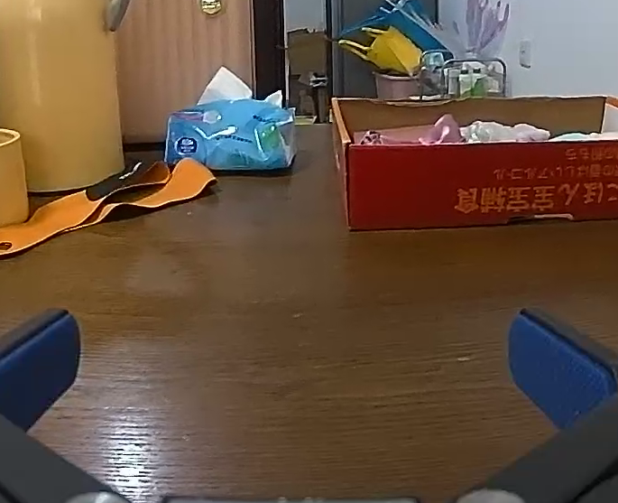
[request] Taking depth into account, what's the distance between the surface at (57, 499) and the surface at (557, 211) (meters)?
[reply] roughly 0.530 meters
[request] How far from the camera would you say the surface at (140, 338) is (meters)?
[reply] roughly 0.384 meters
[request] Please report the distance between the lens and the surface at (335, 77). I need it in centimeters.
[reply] roughly 342.6 centimeters
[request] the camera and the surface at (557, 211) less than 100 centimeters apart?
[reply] yes
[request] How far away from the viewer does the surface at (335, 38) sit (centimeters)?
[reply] roughly 333.9 centimeters
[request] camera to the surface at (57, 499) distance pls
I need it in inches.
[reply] roughly 2.5 inches
